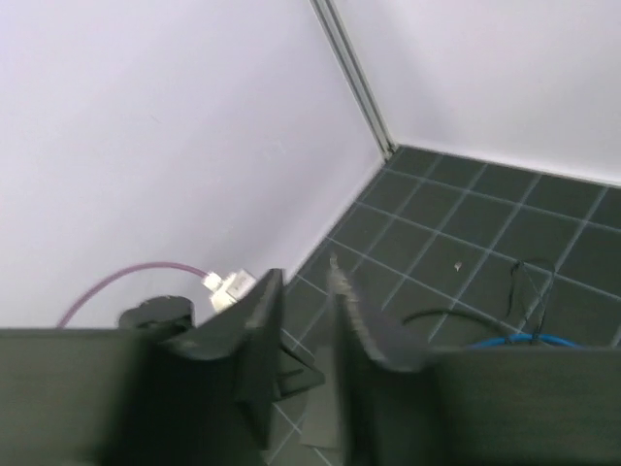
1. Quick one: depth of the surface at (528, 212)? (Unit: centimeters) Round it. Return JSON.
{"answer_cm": 66}
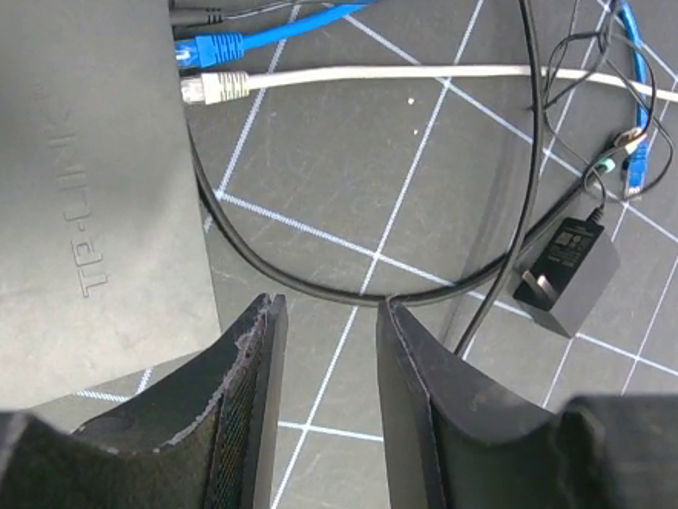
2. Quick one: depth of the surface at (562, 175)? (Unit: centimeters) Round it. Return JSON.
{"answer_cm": 42}
